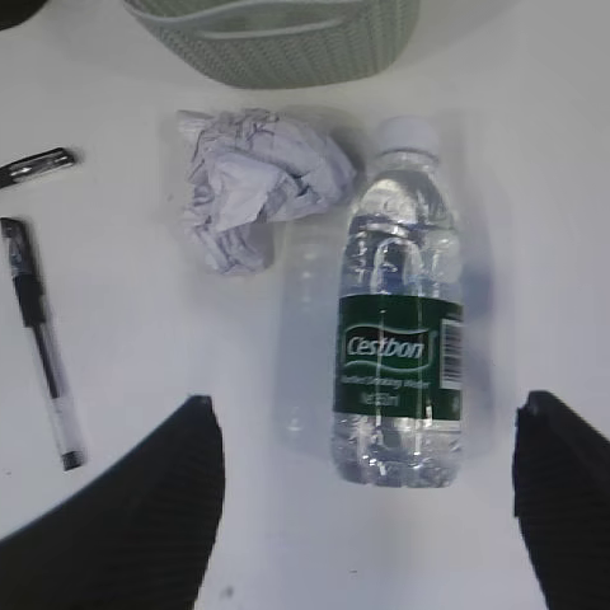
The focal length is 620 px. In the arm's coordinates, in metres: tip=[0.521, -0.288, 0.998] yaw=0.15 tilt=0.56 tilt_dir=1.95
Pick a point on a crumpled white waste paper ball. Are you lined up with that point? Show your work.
Crumpled white waste paper ball: pixel (254, 181)
Going straight down, the gripper lands at: (407, 380)
Error right in the picture ≈ -0.074 m
Error up in the picture ≈ 0.096 m
Picture right, in the arm's axes = (cos(yaw), sin(yaw)) = (cos(0.15), sin(0.15)) = (0.989, 0.149)
Picture up, in the arm's axes = (-sin(yaw), cos(yaw)) = (-0.149, 0.989)
Move = error right * picture right + error up * picture up = -0.074 * (0.989, 0.149) + 0.096 * (-0.149, 0.989) = (-0.087, 0.084) m
Target = tip + move = (0.521, -0.288) + (-0.087, 0.084) = (0.434, -0.204) m
Distance to move = sqrt((-0.087)^2 + 0.084^2) = 0.121 m
Lined up (within 0.02 m)? 0.121 >= 0.02, so no
